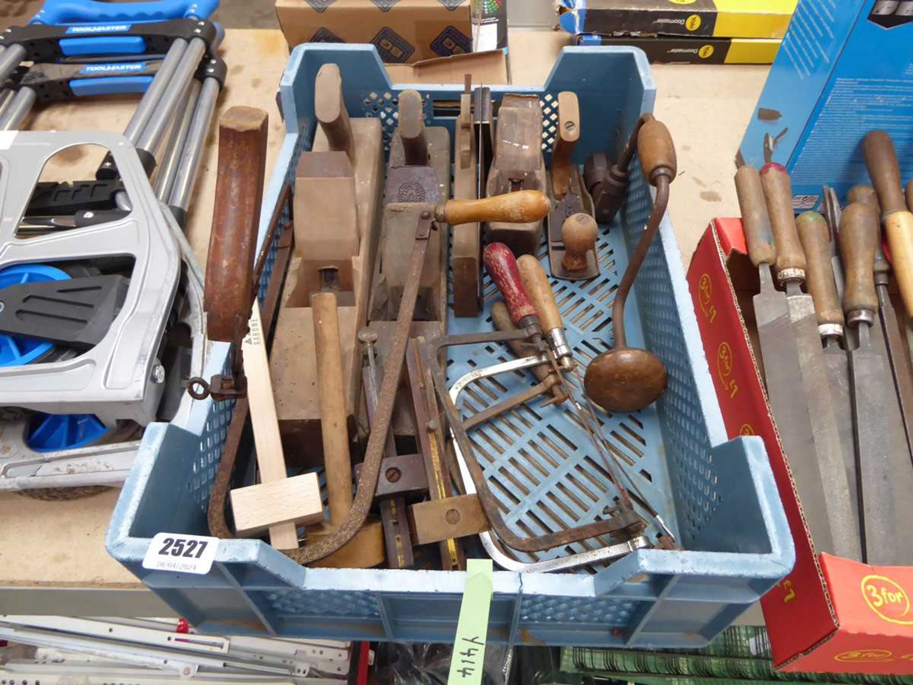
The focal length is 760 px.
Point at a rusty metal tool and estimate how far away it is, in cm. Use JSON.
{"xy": [810, 361], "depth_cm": 52.9}
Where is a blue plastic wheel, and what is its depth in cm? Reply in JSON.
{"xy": [63, 431], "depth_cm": 57.0}
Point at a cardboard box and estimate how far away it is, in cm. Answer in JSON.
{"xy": [694, 48], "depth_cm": 90.4}
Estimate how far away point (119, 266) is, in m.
0.625
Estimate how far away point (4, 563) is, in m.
0.553
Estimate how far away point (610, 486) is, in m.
0.542
